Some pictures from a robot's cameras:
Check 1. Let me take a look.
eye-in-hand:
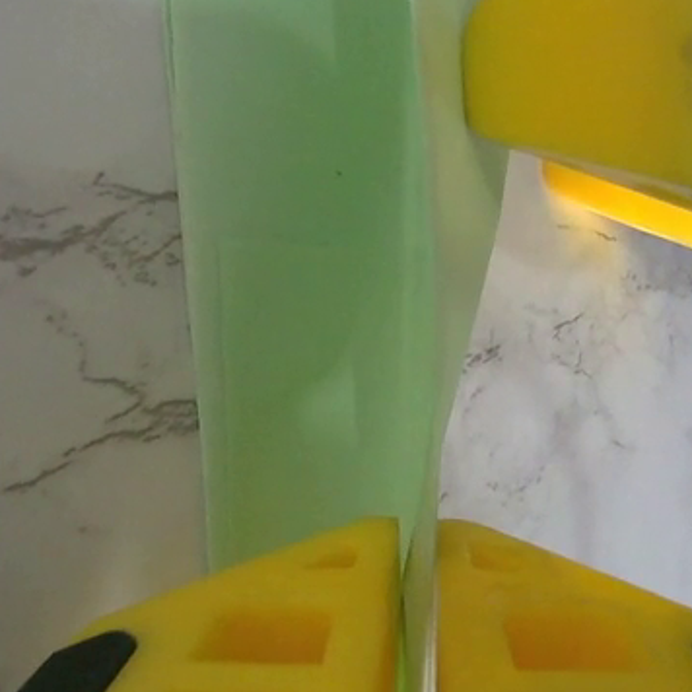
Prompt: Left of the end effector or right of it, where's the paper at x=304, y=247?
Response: Left

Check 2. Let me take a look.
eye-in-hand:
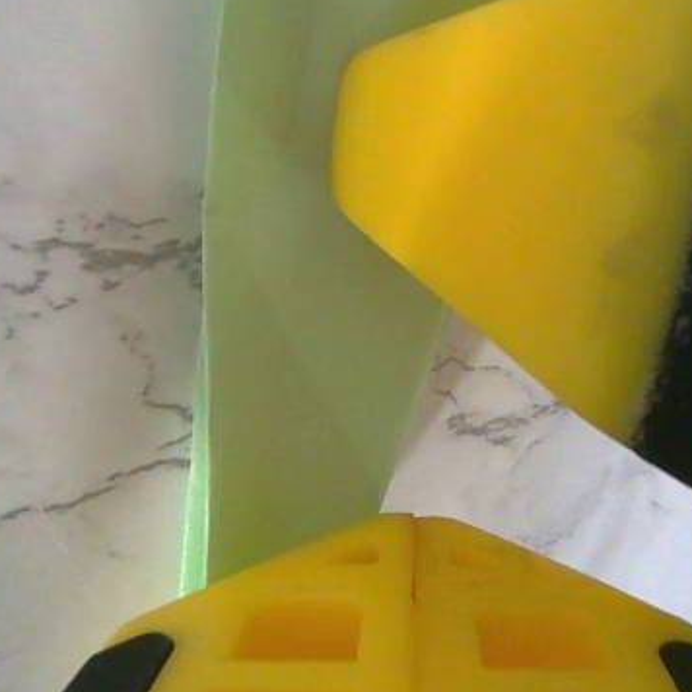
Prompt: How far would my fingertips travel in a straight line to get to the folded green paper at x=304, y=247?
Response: 4 cm

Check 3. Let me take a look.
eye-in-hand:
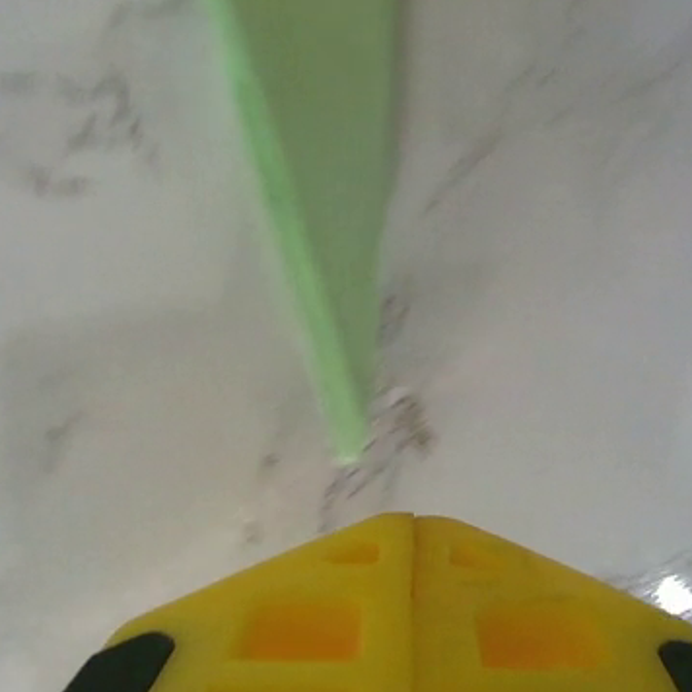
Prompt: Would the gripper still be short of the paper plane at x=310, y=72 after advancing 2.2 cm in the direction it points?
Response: Yep

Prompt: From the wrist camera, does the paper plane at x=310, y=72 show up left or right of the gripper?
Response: Left

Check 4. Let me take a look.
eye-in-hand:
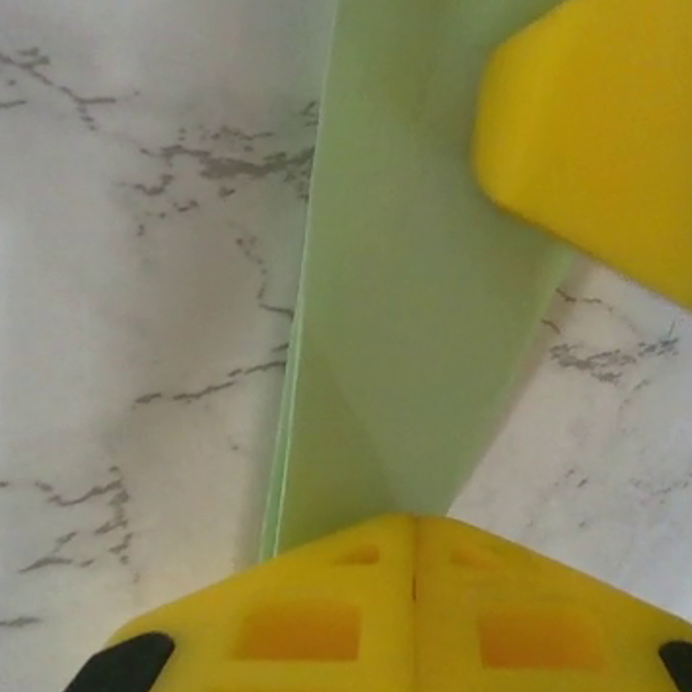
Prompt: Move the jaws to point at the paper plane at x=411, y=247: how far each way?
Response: 0 cm left / 4 cm up

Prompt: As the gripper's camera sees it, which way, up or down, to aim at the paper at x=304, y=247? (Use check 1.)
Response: Up

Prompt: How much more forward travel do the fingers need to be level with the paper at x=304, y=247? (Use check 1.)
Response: 2 cm

